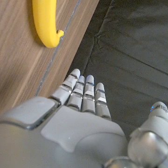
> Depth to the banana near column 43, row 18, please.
19.8 centimetres
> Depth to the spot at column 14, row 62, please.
21.0 centimetres
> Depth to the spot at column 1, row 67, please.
18.9 centimetres
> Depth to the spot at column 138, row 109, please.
61.1 centimetres
